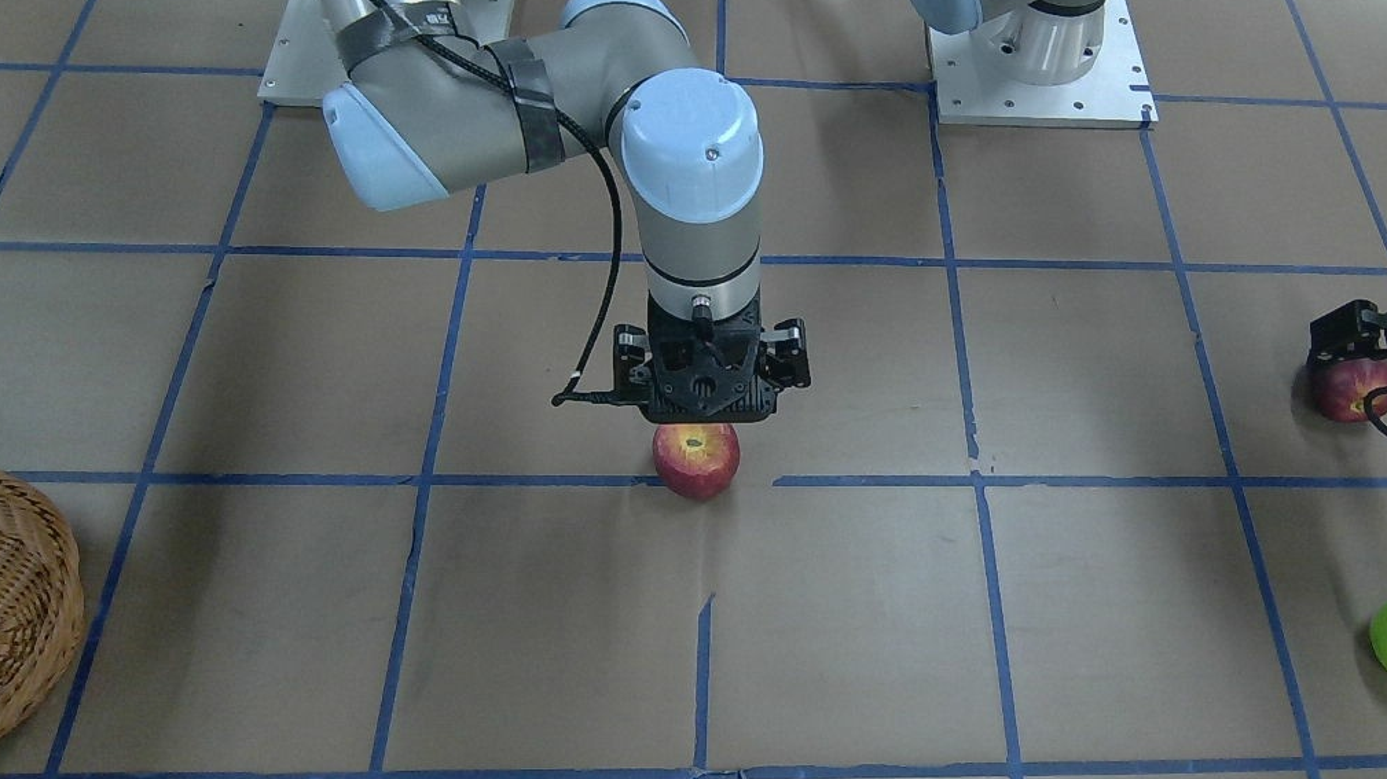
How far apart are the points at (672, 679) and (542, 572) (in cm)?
14.2
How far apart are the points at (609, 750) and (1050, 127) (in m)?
0.786
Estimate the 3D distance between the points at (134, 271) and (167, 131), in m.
0.178
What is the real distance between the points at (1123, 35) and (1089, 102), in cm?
12.3
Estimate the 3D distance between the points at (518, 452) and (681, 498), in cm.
15.4
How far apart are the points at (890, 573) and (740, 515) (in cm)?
13.8
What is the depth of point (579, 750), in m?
0.739
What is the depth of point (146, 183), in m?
0.984
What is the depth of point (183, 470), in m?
0.834
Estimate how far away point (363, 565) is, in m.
0.802
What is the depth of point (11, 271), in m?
0.928
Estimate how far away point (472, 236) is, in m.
0.976
